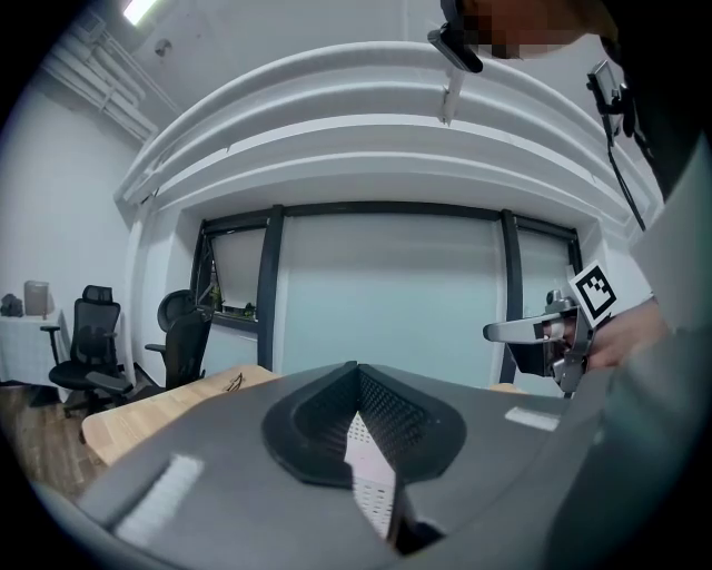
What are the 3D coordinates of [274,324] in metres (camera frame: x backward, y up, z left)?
(-1.159, -0.315, 0.600)

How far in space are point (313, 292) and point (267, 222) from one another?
666 mm

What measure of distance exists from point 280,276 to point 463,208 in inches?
56.08

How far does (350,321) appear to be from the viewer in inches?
43.44

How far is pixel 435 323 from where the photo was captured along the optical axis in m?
1.019

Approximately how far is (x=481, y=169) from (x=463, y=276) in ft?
2.238

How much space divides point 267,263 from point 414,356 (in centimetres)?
120.4

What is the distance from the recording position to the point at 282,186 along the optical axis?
3.068 feet

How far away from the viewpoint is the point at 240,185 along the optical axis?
945 millimetres

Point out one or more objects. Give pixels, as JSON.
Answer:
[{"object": "basket", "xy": [367, 469]}]

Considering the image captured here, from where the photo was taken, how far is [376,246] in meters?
1.131

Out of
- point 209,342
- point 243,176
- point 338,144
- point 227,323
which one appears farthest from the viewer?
point 209,342

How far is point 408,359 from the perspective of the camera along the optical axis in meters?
1.021

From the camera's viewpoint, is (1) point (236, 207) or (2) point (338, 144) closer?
(2) point (338, 144)

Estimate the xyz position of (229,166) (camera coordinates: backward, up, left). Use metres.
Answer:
(-0.936, 0.872, 0.940)

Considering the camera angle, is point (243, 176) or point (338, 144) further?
point (243, 176)

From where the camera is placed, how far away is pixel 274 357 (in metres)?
1.133

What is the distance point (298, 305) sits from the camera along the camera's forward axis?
3.840 ft
